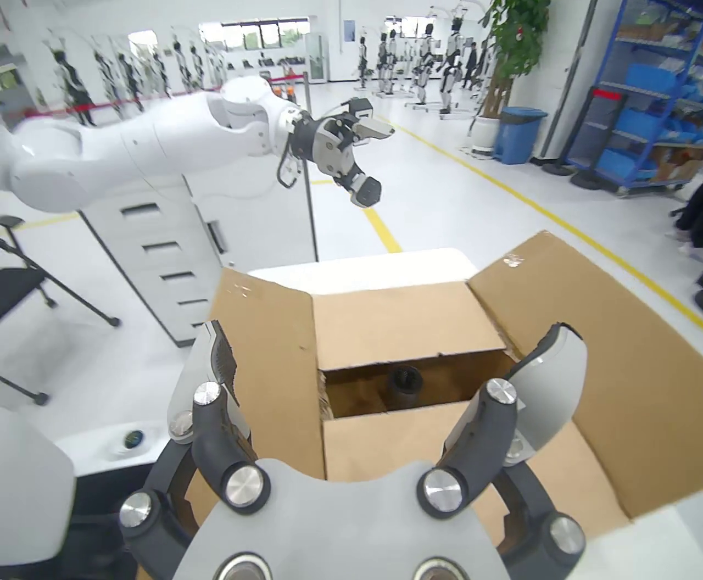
### How distant is the grey drawer cabinet at pixel [163, 265] from the spot at pixel [102, 369]? (Unit: centimeters)
72.3

### Out of the black ribbed cylinder at pixel [405, 381] and the grey drawer cabinet at pixel [163, 265], which one is the farther away?
grey drawer cabinet

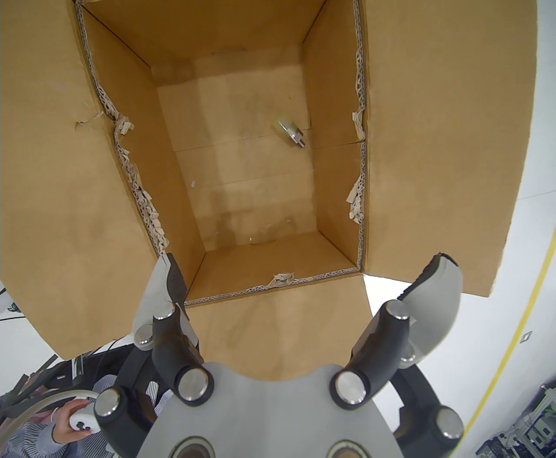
### How distant is the small metal fitting at pixel [287, 132] from the spot at pixel [375, 201]? (Unit: centimeters)
18.7

### Out of the spot at pixel [170, 261] and the spot at pixel [138, 142], which one is the farther away?
spot at pixel [138, 142]

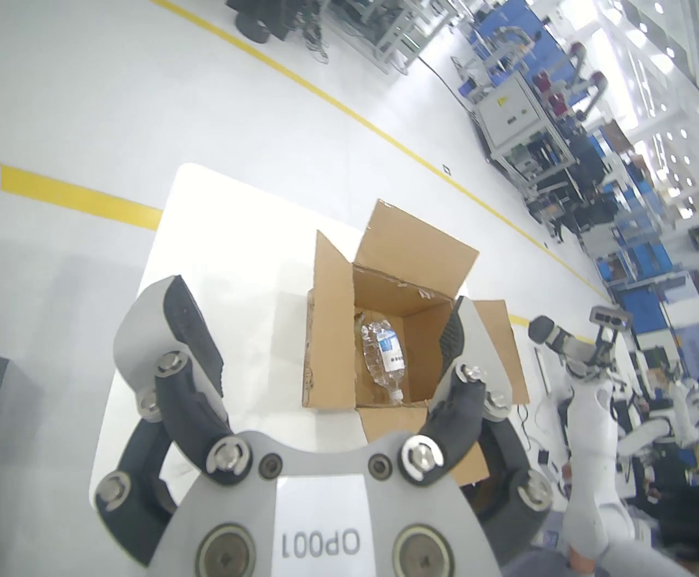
### How distant is the spot at pixel [255, 122] from the spot at pixel [613, 215]? (Unit: centimeters)
654.6

### Out of the spot at pixel [613, 215] and the box at pixel [420, 252], which one is the farther away?
spot at pixel [613, 215]

